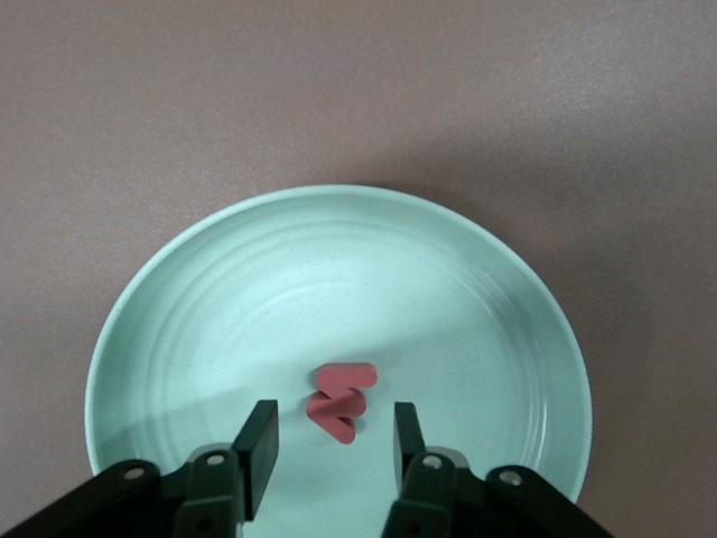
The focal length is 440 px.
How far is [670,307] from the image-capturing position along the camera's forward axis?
0.189m

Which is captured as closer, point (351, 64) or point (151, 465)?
point (151, 465)

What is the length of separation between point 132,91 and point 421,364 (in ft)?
0.541

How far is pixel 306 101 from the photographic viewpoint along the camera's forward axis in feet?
0.573

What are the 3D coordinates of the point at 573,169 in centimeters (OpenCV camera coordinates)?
(8.7, -4.3, 17.9)

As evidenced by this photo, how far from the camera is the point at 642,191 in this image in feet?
0.592

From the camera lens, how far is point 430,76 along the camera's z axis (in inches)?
6.81

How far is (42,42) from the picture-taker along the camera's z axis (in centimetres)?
17.1

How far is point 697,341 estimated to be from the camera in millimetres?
192

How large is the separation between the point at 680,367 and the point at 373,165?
164 mm

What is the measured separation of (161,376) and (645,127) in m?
0.228

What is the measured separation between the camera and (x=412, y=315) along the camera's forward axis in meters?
0.185

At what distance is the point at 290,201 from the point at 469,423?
0.124 metres

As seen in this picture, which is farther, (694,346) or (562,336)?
(694,346)

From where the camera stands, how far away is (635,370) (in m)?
0.194

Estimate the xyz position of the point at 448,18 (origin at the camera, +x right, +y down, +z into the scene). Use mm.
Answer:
(34, -100, 169)

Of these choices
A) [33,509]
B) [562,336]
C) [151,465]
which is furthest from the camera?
[33,509]
